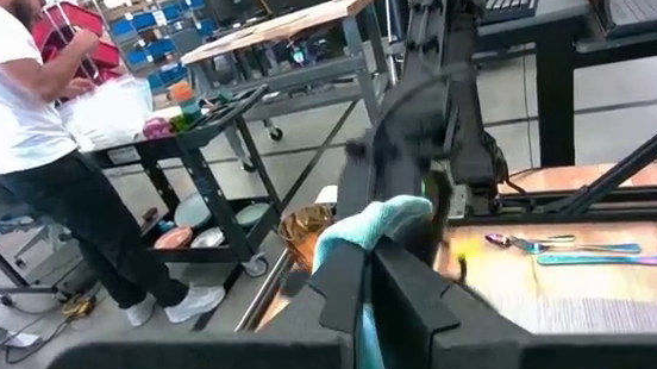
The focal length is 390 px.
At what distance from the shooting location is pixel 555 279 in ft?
1.897

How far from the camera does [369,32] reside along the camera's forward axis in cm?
318.1

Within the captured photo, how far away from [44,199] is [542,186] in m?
1.901

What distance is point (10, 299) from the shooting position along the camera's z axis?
2977 mm

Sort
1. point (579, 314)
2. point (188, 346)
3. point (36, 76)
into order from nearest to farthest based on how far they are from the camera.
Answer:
point (188, 346) < point (579, 314) < point (36, 76)

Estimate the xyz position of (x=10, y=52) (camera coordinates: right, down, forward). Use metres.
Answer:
(-1.238, -0.512, 1.489)

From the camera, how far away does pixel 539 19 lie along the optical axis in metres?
0.890

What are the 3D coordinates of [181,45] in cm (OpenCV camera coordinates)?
(-159.2, -150.2, 416.4)

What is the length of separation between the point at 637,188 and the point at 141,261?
201.6cm

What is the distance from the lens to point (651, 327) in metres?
0.474

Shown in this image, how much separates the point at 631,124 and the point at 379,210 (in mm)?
3029

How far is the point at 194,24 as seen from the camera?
13.936 feet

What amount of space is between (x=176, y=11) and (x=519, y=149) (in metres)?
3.780

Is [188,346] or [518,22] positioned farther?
[518,22]

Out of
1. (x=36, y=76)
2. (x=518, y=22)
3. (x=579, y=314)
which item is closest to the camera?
(x=579, y=314)

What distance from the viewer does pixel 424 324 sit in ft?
0.199

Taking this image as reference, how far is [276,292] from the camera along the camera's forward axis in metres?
0.755

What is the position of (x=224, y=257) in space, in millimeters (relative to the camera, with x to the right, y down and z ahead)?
(-610, 429, 2258)

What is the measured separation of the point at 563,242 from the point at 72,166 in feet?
6.133

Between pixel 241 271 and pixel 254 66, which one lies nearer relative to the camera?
pixel 241 271

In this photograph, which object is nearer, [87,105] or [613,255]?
[613,255]

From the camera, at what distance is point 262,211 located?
2.394 metres

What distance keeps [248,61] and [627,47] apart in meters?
3.116
